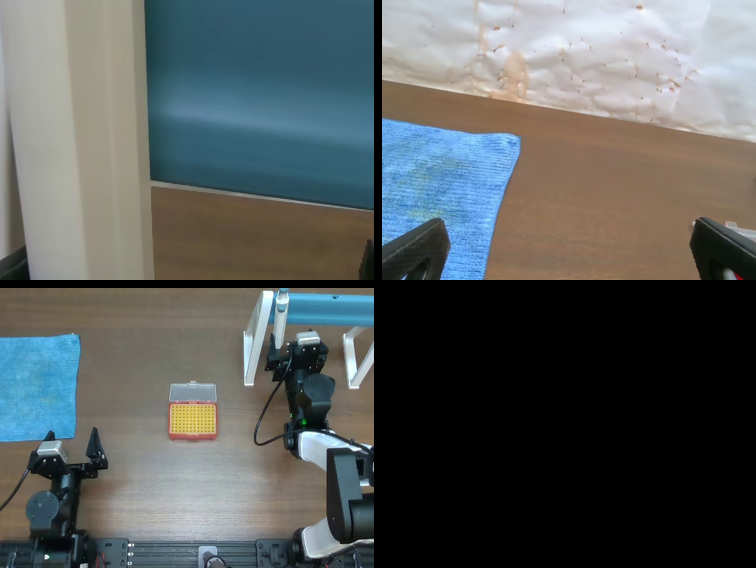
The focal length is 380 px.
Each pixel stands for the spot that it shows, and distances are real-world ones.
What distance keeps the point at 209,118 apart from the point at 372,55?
48 mm

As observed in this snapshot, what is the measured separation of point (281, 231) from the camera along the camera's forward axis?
0.397 m

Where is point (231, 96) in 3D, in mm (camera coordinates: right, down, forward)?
(13, -12, 106)

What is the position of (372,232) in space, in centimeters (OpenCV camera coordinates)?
(20.2, 10.1, 39.9)

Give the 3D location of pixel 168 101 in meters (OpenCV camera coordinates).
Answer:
(-0.005, -0.011, 0.107)

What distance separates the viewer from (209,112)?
0.107 meters

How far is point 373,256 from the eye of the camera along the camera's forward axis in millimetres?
91

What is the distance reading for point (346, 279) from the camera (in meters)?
0.342

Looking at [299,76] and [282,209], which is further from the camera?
[282,209]

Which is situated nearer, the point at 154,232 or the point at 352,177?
the point at 352,177

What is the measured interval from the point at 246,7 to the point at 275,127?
3.4cm

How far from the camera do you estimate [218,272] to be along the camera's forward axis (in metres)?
0.346

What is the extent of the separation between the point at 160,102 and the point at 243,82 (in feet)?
0.079

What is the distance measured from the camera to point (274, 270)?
351 mm

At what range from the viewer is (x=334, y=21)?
0.096 m

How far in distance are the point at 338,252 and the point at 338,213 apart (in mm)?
64

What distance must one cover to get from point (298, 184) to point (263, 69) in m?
0.036

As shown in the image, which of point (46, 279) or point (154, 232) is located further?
point (154, 232)

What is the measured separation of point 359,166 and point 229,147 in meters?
0.038

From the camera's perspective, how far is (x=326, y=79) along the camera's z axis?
0.101m

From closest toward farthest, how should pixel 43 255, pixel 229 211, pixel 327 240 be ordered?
pixel 43 255 < pixel 327 240 < pixel 229 211

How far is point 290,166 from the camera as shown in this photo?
109mm

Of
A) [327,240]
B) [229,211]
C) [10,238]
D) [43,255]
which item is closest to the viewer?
[43,255]
